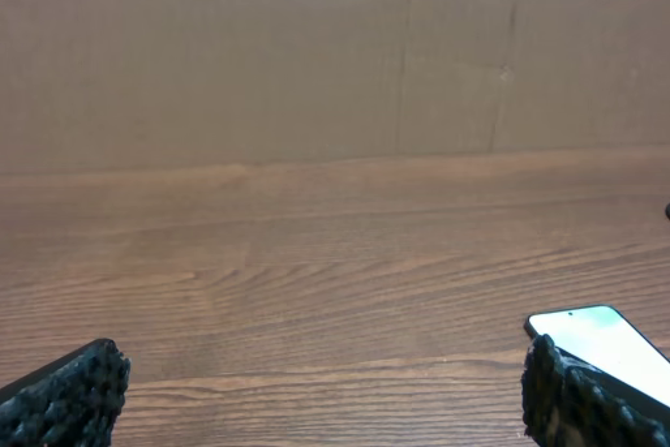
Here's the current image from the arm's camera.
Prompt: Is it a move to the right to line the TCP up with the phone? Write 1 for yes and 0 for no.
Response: 1

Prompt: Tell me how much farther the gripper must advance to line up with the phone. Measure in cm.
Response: 17.3

